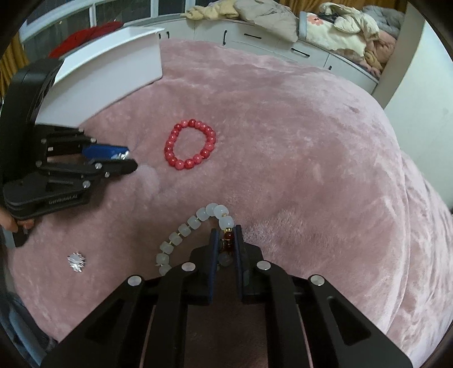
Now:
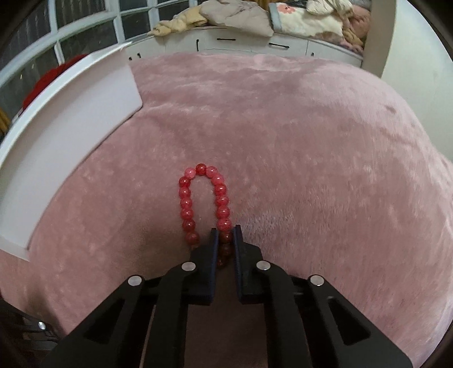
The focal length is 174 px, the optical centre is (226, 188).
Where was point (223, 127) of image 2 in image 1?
[214, 100]
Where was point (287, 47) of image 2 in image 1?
[308, 56]
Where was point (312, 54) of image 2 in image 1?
[330, 67]
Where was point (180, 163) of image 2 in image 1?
[178, 118]
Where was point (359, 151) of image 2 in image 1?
[305, 127]
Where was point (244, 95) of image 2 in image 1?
[237, 82]
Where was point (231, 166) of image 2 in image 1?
[211, 124]
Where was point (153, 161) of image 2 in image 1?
[159, 114]
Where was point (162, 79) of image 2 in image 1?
[181, 60]
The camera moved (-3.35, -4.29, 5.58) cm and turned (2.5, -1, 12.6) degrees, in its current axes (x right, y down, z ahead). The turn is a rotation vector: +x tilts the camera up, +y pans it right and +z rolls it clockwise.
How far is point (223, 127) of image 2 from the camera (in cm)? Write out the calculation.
Same point in image 1: (214, 100)
Lens distortion: too large to triangulate
Depth ≈ 15.8 cm
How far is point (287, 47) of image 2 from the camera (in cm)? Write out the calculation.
Same point in image 1: (308, 56)
Lens distortion: too large to triangulate
Depth ≈ 77.4 cm
